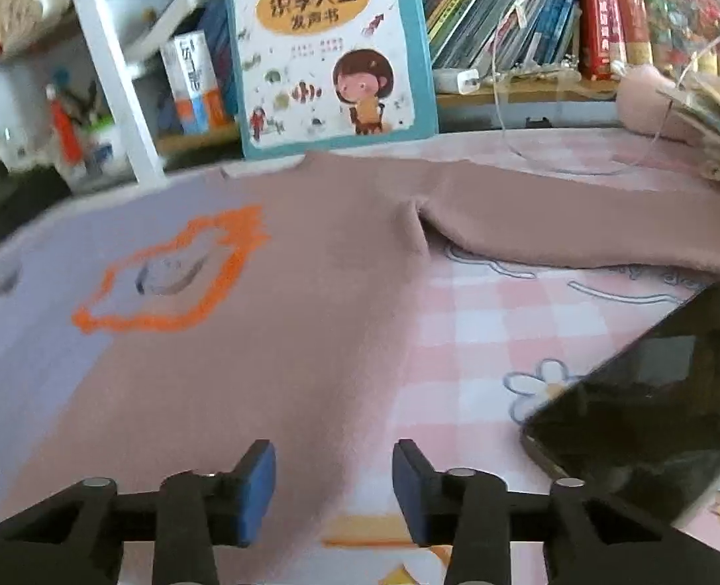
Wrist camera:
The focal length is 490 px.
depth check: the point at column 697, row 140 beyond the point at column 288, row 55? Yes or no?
no

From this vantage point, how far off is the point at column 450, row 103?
The point at column 450, row 103 sits about 547 millimetres away.

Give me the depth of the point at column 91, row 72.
Roughly 877 millimetres from the viewpoint.

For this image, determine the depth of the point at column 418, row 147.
It's 515 millimetres away.

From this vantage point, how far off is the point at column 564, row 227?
Roughly 309 millimetres.

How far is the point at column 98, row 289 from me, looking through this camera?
357 millimetres, roughly.

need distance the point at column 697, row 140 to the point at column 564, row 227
Straight line: 255 millimetres.

